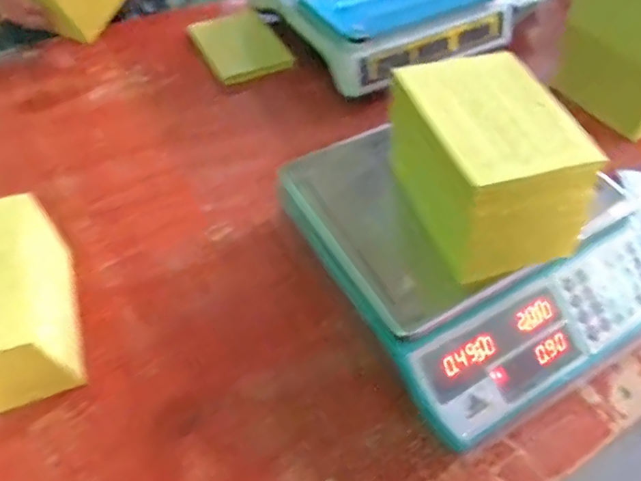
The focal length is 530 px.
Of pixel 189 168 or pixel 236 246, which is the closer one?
pixel 236 246

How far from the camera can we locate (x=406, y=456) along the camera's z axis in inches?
18.43

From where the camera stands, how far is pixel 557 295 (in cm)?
48.4

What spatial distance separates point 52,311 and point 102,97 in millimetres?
382

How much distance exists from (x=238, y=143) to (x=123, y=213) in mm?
165

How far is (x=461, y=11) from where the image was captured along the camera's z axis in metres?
0.859

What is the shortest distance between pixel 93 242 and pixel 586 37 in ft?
2.541

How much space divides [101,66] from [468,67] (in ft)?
1.925

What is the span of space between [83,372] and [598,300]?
49.5cm

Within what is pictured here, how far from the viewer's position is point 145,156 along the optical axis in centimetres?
70.3

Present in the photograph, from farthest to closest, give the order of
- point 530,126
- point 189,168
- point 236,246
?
1. point 189,168
2. point 236,246
3. point 530,126

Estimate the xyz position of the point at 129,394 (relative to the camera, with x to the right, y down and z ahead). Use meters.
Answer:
(-0.175, 0.142, 0.504)

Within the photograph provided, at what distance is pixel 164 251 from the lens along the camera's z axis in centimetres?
61.3

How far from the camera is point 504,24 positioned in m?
0.803

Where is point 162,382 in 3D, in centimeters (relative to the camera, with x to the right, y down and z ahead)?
(-14.8, 13.4, 51.3)

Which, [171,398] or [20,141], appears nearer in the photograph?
[171,398]

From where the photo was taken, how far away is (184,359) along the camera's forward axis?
527mm

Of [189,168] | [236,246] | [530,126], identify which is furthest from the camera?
[189,168]

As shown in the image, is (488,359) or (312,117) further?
(312,117)

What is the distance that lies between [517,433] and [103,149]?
59.8 cm

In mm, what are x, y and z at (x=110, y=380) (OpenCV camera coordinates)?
(-195, 131, 512)

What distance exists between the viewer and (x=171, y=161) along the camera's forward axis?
692 mm

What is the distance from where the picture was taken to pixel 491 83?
457 millimetres
